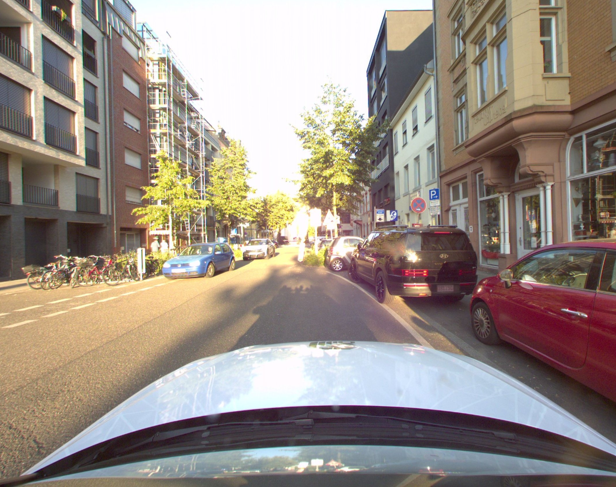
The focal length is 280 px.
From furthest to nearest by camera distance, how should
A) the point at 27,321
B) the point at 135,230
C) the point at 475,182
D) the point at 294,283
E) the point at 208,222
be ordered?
the point at 208,222
the point at 135,230
the point at 475,182
the point at 294,283
the point at 27,321

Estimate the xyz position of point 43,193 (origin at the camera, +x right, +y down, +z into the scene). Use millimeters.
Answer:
(-13926, -2650, 15969)

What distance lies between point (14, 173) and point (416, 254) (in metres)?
17.8

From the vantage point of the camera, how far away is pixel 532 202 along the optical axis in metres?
8.42

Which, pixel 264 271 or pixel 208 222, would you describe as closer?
pixel 264 271

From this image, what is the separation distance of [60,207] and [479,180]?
20.7 meters

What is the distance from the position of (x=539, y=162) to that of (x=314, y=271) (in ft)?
28.6

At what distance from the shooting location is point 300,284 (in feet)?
29.3

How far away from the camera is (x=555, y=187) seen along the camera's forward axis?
686cm

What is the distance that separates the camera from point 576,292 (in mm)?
2412

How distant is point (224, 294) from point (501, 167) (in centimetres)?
924

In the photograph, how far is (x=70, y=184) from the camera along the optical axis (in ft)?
54.4

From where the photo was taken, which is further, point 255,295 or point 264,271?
point 264,271

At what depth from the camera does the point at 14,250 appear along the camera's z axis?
13.7 m

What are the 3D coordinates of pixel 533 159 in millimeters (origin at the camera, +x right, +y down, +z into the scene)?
(5923, -2163, 6875)

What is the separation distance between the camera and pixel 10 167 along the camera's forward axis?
1361cm

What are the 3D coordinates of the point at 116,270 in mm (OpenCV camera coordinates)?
(-7014, 969, 10982)

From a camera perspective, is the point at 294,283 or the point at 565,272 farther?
the point at 294,283

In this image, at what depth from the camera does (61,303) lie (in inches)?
325

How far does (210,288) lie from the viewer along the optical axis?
8.87 metres

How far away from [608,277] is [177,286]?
33.4 ft

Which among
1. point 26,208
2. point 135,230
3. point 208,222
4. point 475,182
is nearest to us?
point 475,182

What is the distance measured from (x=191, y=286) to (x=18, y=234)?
10.3 m
